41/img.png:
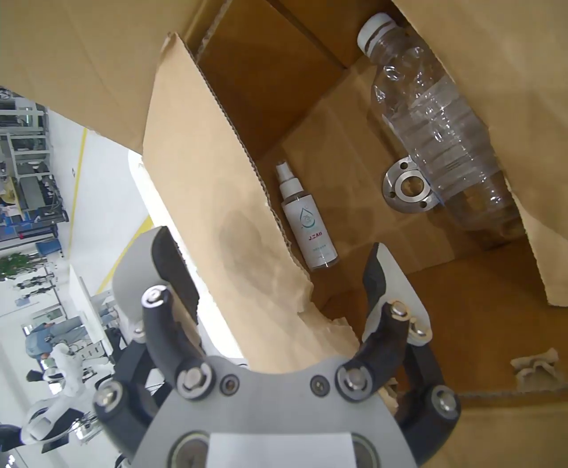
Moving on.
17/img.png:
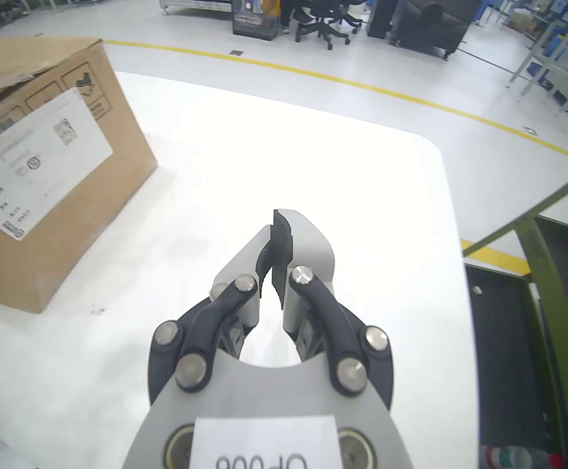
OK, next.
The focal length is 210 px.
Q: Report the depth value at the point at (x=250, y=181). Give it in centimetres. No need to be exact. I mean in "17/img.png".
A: 32
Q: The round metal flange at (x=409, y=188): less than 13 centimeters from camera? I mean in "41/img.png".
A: nope
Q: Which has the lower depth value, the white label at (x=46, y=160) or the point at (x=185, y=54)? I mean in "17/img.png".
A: white label at (x=46, y=160)
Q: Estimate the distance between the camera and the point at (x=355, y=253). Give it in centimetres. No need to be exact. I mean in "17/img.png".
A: 27
